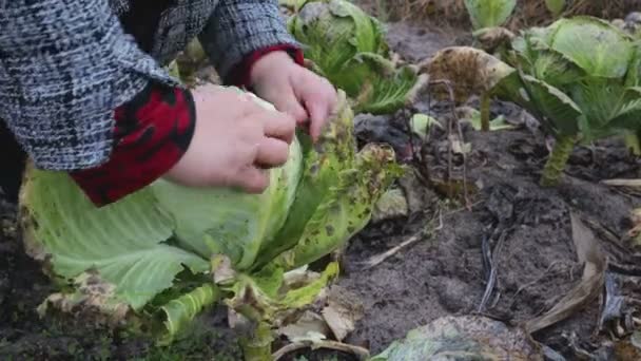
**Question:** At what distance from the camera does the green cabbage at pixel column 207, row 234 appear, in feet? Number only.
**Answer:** 4.8

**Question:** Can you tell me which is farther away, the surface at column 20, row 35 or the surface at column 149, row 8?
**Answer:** surface at column 149, row 8

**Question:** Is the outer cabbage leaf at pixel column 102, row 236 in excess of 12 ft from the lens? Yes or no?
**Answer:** No

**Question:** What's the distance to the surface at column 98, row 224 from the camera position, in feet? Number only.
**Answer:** 4.9

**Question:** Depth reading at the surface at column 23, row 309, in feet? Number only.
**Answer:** 5.6

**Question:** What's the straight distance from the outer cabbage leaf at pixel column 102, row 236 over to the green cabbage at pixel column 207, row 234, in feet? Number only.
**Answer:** 0.3

